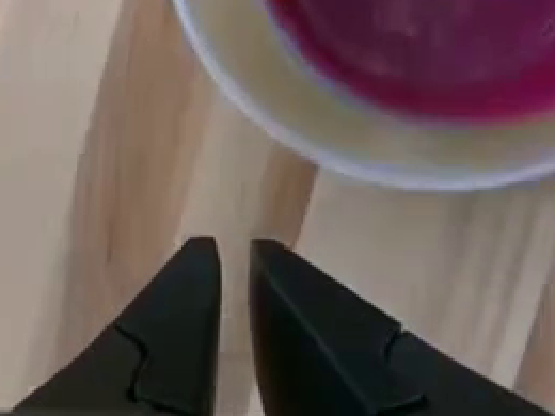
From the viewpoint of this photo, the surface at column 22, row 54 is 0.259m away.
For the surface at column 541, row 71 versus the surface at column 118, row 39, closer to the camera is the surface at column 541, row 71.
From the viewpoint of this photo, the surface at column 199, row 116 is 0.262m away.
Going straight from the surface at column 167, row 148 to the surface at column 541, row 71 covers 0.130m.
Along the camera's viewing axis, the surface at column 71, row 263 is 0.266m out.
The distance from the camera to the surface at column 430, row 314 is 0.270m.
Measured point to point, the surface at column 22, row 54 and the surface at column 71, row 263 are 0.085m apart.
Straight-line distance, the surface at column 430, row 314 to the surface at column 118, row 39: 0.157m.
